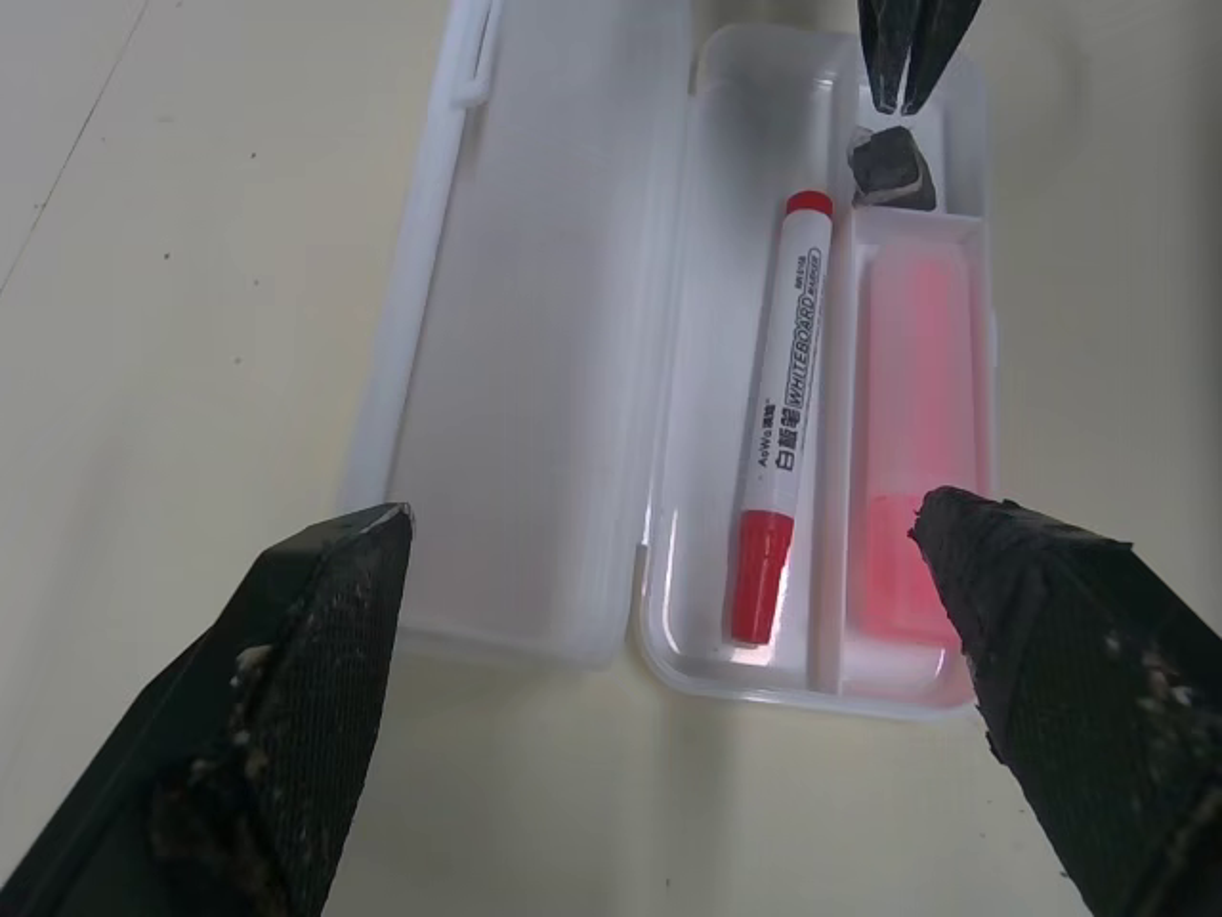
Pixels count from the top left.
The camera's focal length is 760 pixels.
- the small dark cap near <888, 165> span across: 2.0 centimeters
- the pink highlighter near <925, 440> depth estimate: 19.7 centimeters
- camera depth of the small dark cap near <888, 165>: 21.9 centimeters
